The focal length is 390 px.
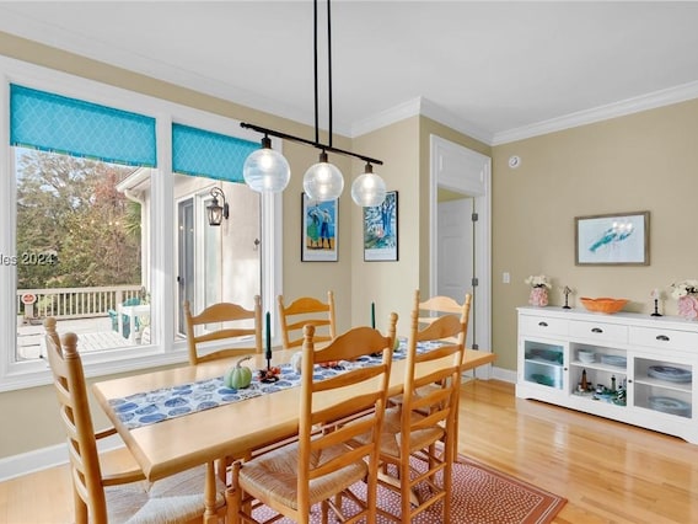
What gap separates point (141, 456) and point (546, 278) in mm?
3748

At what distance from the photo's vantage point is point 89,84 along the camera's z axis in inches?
99.7

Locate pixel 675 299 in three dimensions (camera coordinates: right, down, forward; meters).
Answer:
(2.63, 0.30, 3.12)

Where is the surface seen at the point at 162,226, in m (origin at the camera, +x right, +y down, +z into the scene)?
(-1.37, -0.26, 2.87)

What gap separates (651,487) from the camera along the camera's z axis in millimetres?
2233

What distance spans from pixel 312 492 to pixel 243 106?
2969 millimetres

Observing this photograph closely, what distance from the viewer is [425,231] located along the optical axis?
3.50 meters

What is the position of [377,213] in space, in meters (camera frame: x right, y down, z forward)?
(0.28, -0.47, 3.79)

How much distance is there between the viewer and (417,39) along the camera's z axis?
2.47 metres

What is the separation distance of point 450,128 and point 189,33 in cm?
240

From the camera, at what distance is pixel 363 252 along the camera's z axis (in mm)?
3917

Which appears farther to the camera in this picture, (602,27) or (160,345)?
(160,345)

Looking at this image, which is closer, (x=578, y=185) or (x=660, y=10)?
(x=660, y=10)

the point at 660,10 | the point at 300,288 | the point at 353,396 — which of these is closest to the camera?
the point at 353,396

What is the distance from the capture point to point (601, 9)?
7.06ft

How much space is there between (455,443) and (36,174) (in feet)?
10.4

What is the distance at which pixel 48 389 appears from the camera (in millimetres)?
2444

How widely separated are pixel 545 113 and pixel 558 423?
2751 mm

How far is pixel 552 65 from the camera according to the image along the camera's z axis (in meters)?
2.77

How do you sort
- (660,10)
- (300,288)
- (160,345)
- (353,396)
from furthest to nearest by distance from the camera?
(300,288) → (160,345) → (660,10) → (353,396)

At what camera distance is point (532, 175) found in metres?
4.00

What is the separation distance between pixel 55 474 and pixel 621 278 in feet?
14.7

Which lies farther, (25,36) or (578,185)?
(578,185)
